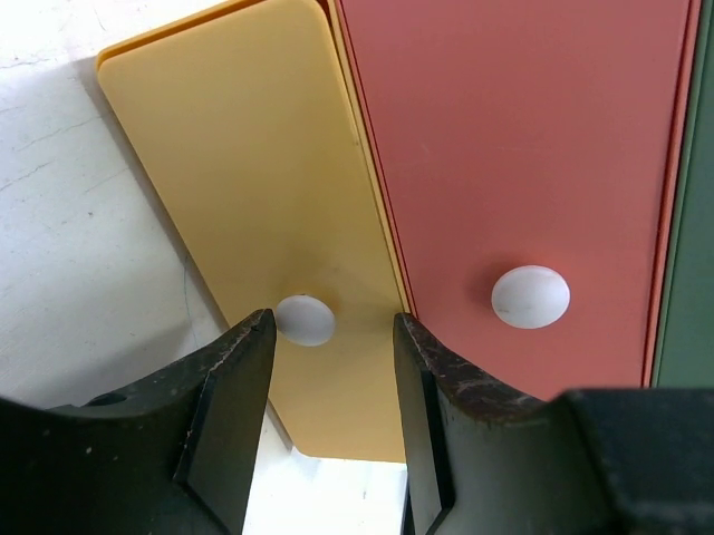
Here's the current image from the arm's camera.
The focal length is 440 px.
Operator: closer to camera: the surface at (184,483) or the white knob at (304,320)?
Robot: The surface at (184,483)
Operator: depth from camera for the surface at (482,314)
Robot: 13.6cm
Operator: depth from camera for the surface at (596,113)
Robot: 9.7cm
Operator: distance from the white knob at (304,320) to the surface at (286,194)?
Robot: 4.2cm
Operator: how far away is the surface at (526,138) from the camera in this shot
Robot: 10.3cm
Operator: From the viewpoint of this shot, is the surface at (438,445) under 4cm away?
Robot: No
